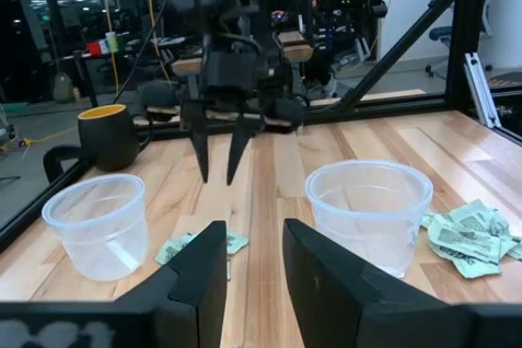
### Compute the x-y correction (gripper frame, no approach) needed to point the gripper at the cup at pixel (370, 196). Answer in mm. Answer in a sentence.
To line the gripper up with the cup at pixel (370, 196) in its own frame, it should move 123 mm to the right and 75 mm down.

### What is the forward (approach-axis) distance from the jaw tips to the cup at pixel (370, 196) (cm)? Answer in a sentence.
The cup at pixel (370, 196) lies ahead of the gripper tips, along the gripper axis, by 20.5 cm.

